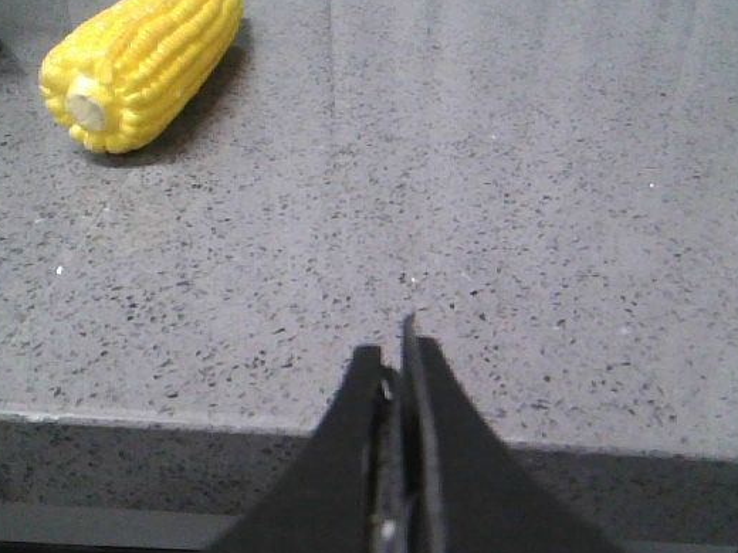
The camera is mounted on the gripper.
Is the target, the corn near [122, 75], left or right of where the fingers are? Left!
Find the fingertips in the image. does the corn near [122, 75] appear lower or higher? The corn near [122, 75] is higher in the image.
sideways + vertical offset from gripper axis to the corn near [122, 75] It's 10.4 centimeters to the left and 2.3 centimeters up.
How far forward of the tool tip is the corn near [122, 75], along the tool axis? About 17.1 centimeters, forward only.
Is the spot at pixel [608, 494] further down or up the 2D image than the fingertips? In the 2D image, the spot at pixel [608, 494] appears further down.
